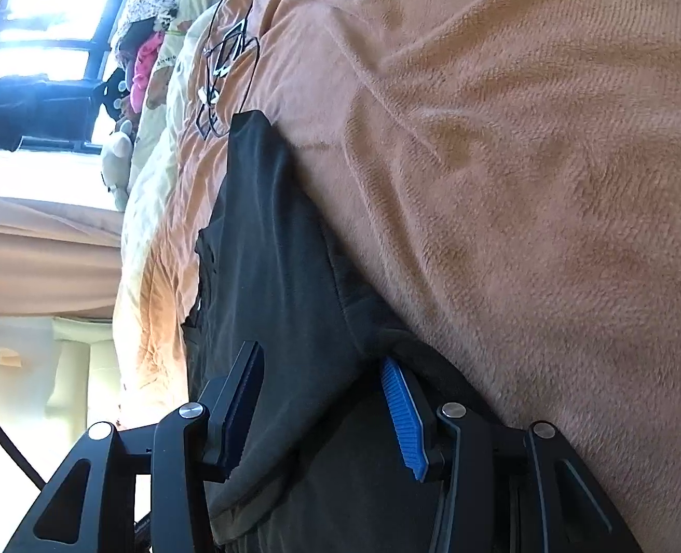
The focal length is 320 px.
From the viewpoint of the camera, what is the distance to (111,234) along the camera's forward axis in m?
1.14

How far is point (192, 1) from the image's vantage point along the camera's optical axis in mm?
785

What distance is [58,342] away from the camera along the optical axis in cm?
125.1

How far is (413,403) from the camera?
0.09 metres

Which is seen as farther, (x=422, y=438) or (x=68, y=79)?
(x=68, y=79)

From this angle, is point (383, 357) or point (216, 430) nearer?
point (216, 430)

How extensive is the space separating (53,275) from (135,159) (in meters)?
0.71

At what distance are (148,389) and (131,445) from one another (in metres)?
1.02

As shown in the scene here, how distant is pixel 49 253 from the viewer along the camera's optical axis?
0.98 metres

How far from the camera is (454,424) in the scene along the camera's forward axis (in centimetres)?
7.2

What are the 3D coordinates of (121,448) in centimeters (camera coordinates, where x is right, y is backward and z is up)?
(-5.4, -5.9, -4.5)

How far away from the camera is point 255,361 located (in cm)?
10.4

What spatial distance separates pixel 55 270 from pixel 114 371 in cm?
60.7

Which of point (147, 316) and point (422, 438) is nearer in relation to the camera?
point (422, 438)

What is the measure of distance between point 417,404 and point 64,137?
1.91m

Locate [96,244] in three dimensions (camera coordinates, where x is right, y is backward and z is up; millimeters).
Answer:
(-1061, -1112, 127)

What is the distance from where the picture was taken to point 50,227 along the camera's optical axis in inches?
37.73
